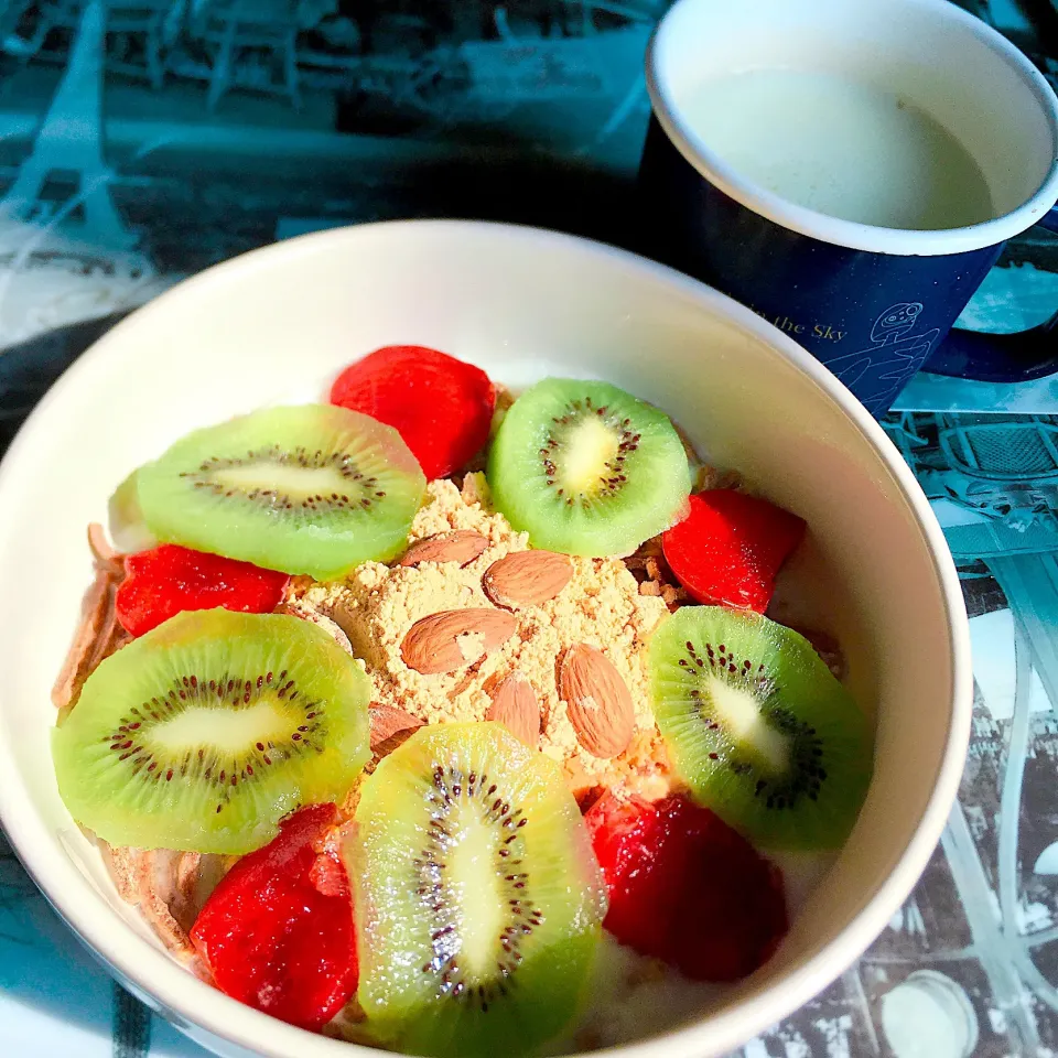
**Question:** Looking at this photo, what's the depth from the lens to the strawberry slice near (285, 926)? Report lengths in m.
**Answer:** 0.251 metres from the camera.

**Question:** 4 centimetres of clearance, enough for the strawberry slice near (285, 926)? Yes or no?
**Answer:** Yes

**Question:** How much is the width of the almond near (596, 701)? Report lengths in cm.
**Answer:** 1.2 centimetres, roughly.

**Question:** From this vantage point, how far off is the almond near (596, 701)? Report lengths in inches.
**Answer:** 10.8 inches or so.

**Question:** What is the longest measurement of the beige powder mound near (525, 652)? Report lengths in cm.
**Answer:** 6.9 centimetres, roughly.

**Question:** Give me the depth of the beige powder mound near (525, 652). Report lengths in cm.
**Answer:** It's about 27.9 centimetres away.

